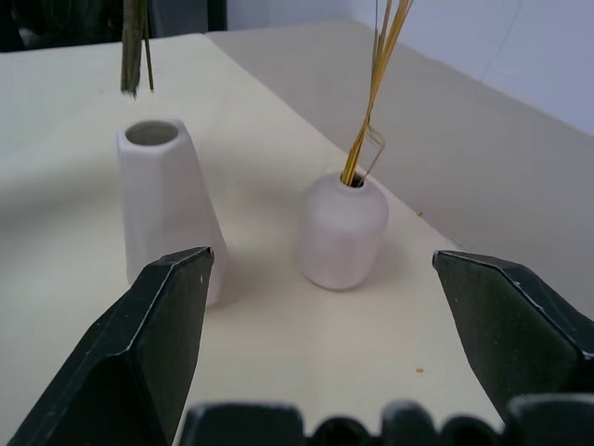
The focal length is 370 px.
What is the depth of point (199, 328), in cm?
9.3
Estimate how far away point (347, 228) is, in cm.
27.2
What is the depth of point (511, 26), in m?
0.614
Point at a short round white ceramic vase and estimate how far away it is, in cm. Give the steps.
Position in the image: (343, 222)
Endpoints: (300, 222), (381, 242)
Size in pixels = sqrt((381 - 300)^2 + (242 - 222)^2) = 83 px
Real size: about 6.6 cm
Depth = focal length * real size / size in pixels = 370 * 6.6 / 83 = 29.4 cm
